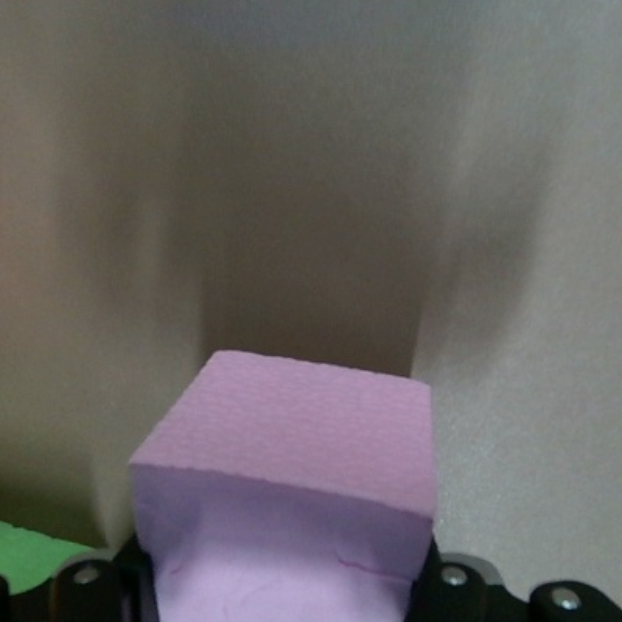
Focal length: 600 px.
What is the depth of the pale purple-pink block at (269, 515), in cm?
11.5
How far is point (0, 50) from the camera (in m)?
0.18
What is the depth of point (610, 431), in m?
0.19
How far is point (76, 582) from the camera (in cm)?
11.2
